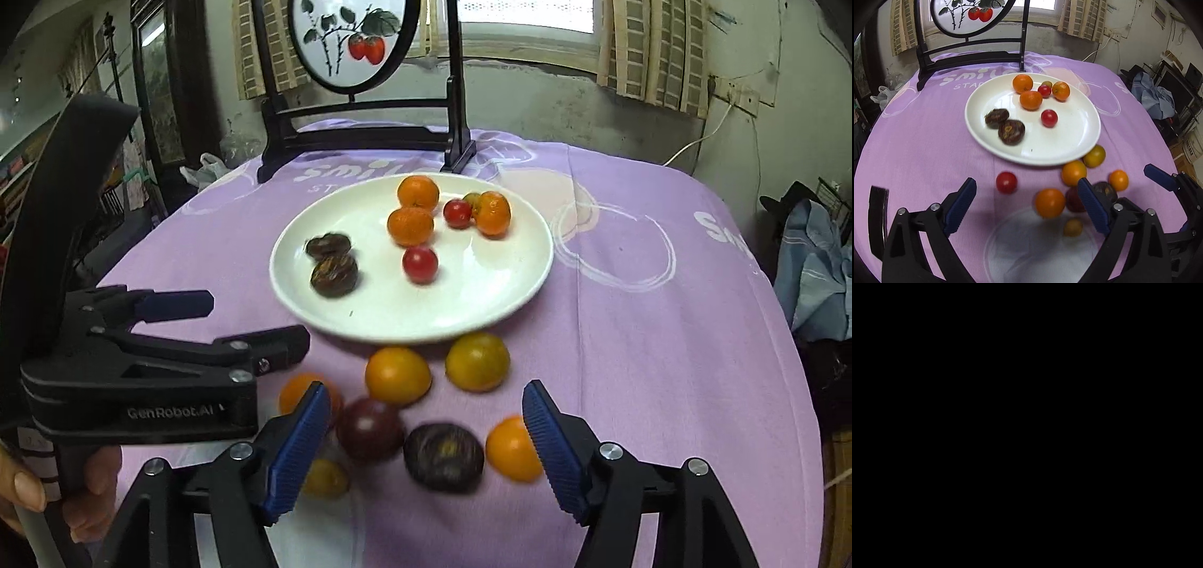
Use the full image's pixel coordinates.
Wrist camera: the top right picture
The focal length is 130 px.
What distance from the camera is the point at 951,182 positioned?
170 millimetres

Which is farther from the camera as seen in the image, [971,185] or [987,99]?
[987,99]

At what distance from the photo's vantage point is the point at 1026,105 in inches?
9.75

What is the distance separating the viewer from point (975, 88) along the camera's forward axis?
29.7cm

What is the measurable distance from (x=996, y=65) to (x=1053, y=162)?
378 mm

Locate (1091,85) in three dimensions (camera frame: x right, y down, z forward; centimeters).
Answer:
(20.1, -18.0, 35.5)

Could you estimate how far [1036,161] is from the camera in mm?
165

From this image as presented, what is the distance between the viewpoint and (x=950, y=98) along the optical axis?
0.900ft

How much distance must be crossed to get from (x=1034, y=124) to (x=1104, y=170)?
0.154 metres

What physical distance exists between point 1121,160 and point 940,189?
1.069ft

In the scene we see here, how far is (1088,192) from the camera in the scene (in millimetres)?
88

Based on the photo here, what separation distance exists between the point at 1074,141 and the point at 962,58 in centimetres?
40.9

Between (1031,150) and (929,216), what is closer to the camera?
(929,216)

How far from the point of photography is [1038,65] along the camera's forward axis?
0.395 m

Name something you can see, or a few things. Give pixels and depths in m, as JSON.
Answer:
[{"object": "white plate", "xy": [1072, 139], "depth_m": 0.229}, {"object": "red tomato", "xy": [1006, 182], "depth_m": 0.160}]

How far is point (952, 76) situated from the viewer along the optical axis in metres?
0.339

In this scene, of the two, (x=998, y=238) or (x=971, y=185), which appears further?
(x=998, y=238)

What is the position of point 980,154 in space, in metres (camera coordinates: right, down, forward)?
(-0.072, 0.017, 0.202)
